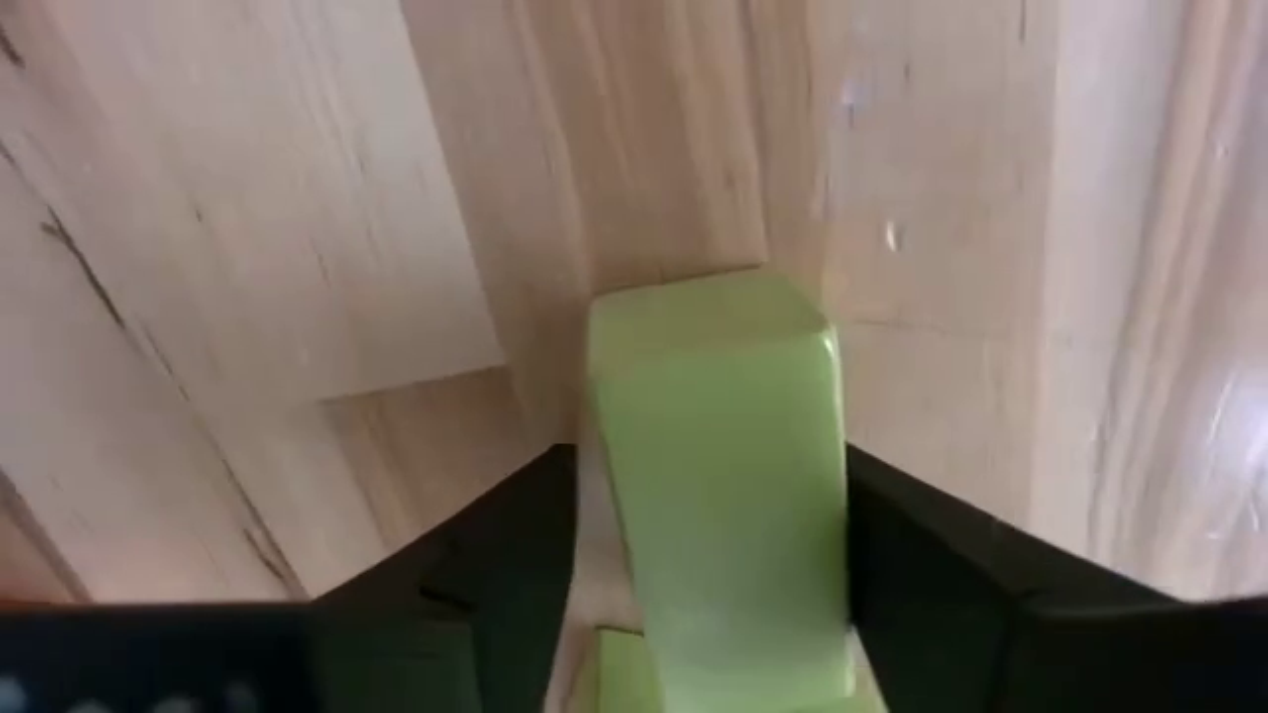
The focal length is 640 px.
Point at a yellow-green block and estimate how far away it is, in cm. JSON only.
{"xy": [716, 436], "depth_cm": 8.2}
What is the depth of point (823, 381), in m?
0.081
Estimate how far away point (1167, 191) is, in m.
0.100
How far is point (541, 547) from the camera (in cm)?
8.2
